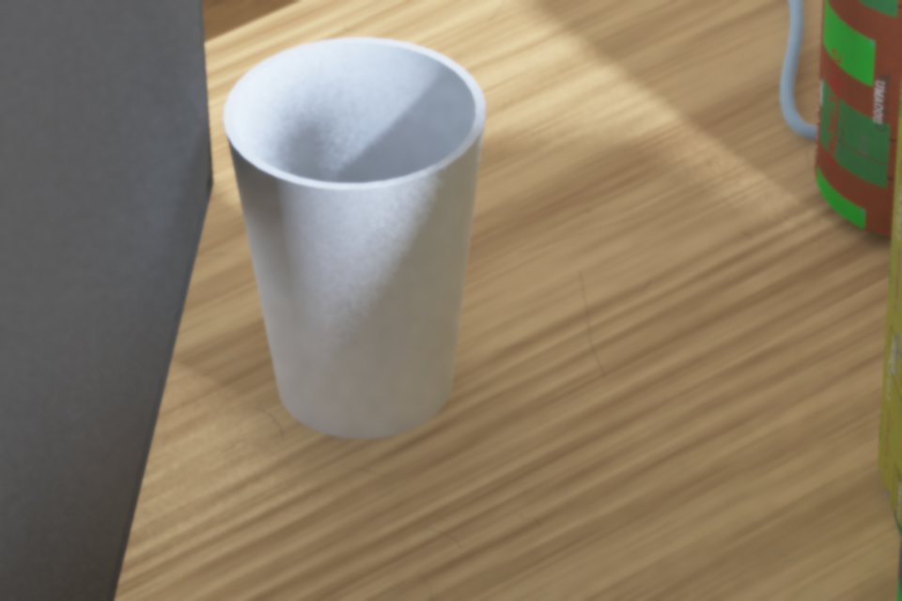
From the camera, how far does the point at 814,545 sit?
1289 mm

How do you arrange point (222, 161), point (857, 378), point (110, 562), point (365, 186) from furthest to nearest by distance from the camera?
point (222, 161)
point (857, 378)
point (365, 186)
point (110, 562)

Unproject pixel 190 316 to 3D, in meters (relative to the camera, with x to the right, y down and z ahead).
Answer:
(-0.088, 0.006, 1.386)

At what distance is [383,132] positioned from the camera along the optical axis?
4.379 feet

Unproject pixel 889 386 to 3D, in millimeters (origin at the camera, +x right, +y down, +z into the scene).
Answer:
(137, 27, 1287)

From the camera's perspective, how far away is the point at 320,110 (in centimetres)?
132.9

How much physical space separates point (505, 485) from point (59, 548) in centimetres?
28.3

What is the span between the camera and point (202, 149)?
127.2 cm

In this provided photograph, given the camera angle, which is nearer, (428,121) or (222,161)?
(428,121)

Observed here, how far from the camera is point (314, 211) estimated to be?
1.265 m

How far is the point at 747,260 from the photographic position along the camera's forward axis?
1.405 m

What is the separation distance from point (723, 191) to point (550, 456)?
6.15 inches

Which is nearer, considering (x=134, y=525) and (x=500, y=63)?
(x=134, y=525)

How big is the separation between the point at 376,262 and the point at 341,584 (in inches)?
3.98

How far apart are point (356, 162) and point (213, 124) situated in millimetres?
144

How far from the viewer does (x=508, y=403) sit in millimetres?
1347

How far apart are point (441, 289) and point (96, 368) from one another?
22.4cm

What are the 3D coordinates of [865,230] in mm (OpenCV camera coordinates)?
(143, -24, 1417)

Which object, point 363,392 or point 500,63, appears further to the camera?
point 500,63

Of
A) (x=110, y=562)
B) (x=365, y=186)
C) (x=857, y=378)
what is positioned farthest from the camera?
(x=857, y=378)

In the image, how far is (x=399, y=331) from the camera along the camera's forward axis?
4.275ft

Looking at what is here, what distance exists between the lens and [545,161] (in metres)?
1.452

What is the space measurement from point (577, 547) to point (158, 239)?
0.604 feet
